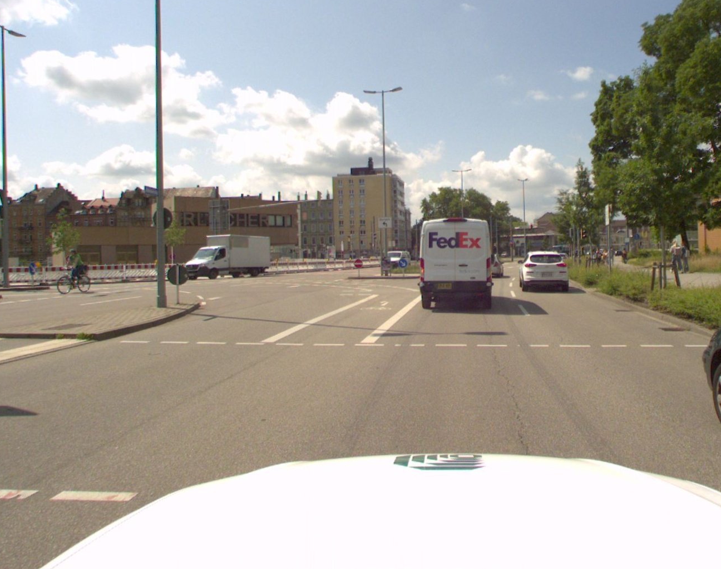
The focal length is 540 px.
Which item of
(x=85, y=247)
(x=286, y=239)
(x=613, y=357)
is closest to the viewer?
(x=613, y=357)

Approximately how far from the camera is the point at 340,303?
17331 mm

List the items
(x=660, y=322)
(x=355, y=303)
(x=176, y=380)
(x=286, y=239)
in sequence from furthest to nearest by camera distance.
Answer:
1. (x=286, y=239)
2. (x=355, y=303)
3. (x=660, y=322)
4. (x=176, y=380)

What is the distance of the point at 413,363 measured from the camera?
7803mm

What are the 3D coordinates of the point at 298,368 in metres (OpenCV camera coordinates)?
(-0.81, 1.15, 7.86)

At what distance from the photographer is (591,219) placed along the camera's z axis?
25.1m

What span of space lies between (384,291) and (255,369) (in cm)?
1509

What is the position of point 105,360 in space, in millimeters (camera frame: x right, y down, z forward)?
(-3649, 1069, 8561)

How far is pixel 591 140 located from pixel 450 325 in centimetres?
4036

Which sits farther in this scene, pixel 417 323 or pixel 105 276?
pixel 105 276

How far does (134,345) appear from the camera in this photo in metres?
9.87

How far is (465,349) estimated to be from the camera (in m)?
8.62

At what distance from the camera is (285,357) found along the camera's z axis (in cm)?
843

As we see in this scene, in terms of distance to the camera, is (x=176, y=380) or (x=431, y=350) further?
(x=431, y=350)

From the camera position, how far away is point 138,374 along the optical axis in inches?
297

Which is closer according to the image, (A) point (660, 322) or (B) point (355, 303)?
(A) point (660, 322)

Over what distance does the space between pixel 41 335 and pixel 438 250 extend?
8.74 metres

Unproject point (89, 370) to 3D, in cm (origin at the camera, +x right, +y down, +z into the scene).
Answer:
(-357, 111, 791)

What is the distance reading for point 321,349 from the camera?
901 centimetres

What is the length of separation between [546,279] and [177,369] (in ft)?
52.2

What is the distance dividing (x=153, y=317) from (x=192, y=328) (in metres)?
1.76

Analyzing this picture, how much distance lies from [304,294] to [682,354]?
15200mm

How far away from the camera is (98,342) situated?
34.1 ft
